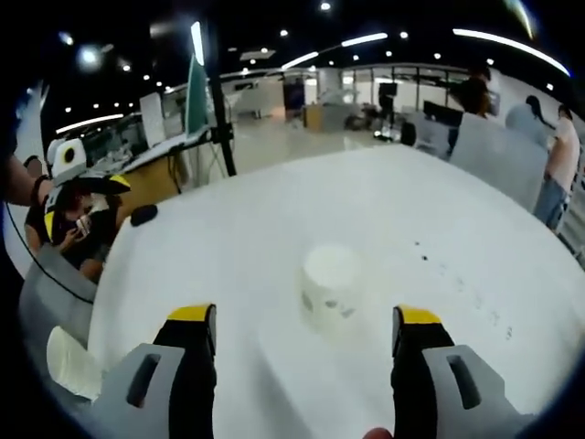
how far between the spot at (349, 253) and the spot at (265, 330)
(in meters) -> 0.126
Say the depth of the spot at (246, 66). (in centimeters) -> 448.7
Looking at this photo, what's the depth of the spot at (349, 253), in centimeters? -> 17.8
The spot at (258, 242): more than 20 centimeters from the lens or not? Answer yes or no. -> yes
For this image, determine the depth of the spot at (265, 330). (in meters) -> 0.191
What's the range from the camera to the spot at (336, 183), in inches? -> 18.8
